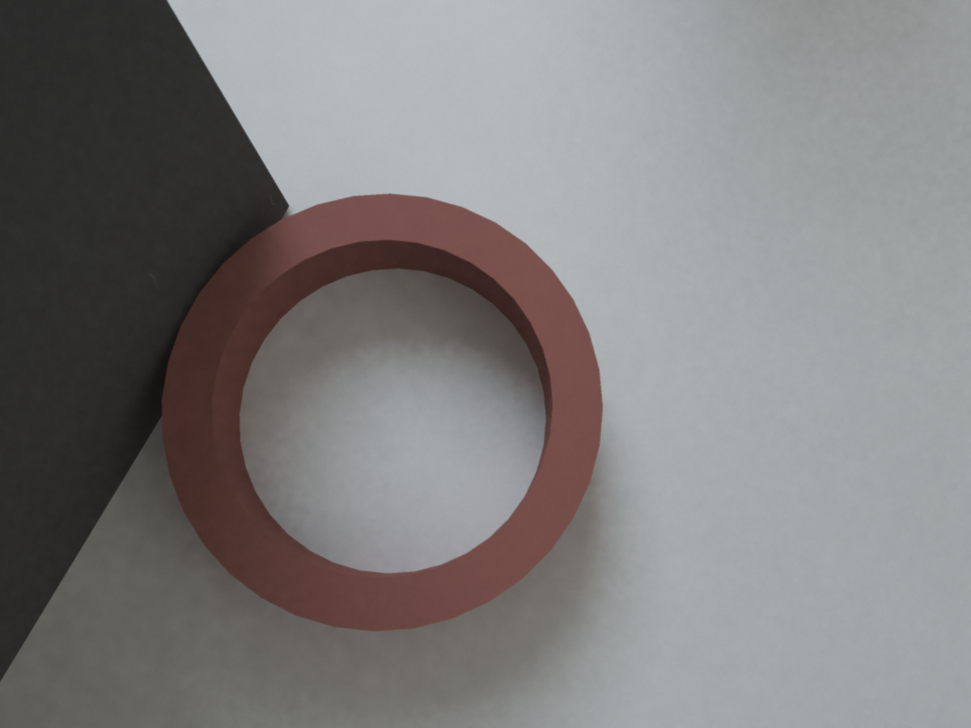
- depth reading for the surface at <246, 334>: 22.2 centimeters
- the surface at <556, 508> range from camera: 20.6 centimeters
- closer to viewer the surface at <292, 306> vs the surface at <540, 544>: the surface at <540, 544>
